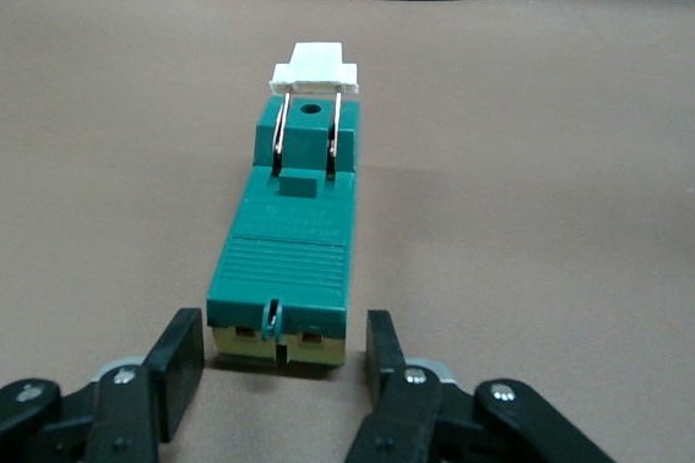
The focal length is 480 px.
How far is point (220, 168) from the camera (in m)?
0.25
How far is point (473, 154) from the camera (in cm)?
26.3
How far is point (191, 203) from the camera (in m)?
0.23
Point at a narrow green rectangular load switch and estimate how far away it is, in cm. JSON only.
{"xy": [280, 284], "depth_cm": 14.8}
